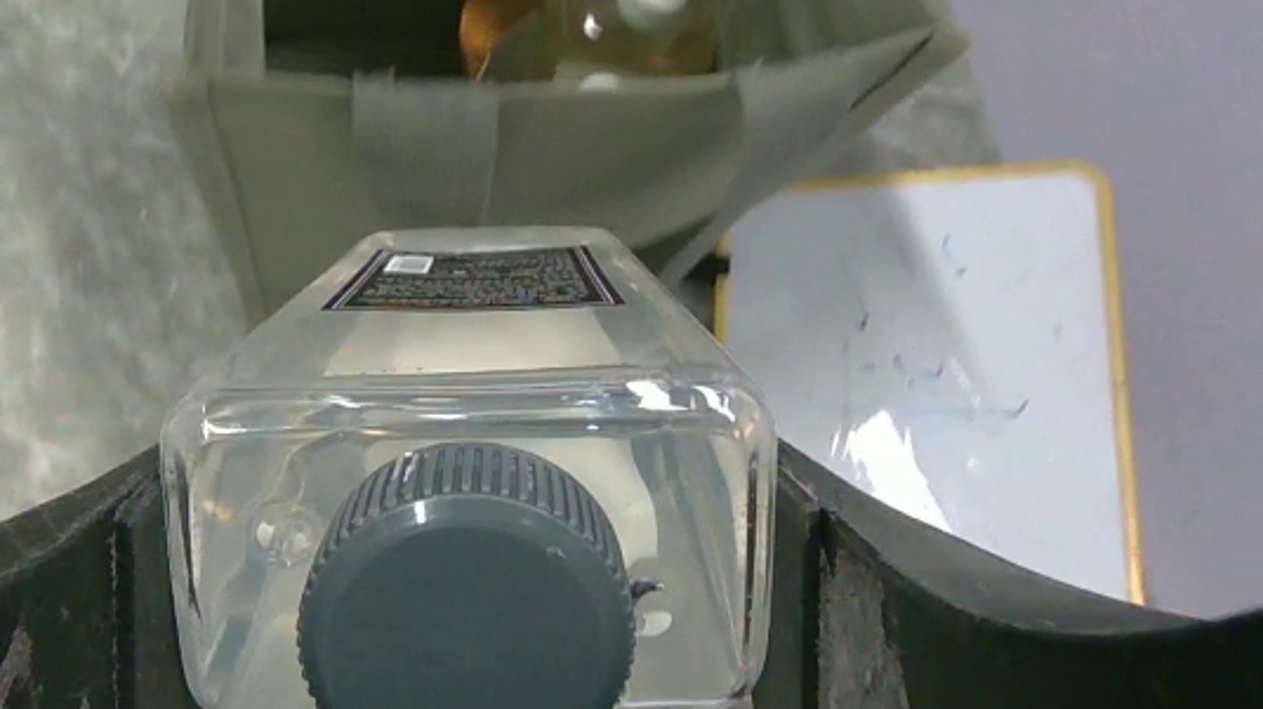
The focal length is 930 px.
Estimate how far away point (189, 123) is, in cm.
26.8
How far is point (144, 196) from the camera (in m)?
0.532
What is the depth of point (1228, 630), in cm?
4.4
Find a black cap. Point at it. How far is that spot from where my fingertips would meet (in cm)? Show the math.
Where the fingertips would meet: pixel (507, 428), depth ≈ 14.9 cm
Black cap: pixel (465, 606), depth ≈ 9.1 cm
Ahead = object depth - fingertip depth = 9.1 - 14.9 = -5.8 cm
Right of the fingertips ≈ -0.3 cm
Down from the fingertips ≈ 1.1 cm
Total distance = √(ahead² + right² + down²) = √((-5.8)² + (-0.3)² + 1.1²) = 5.9 cm
